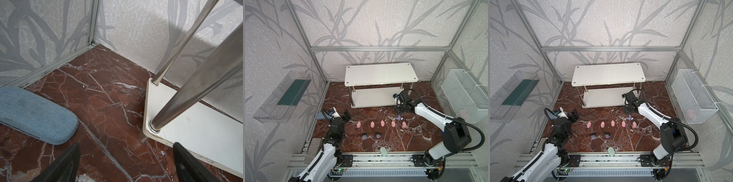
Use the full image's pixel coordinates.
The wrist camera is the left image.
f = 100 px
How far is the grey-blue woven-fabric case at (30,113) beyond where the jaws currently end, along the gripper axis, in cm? 8.4
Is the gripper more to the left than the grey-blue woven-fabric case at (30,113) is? No.
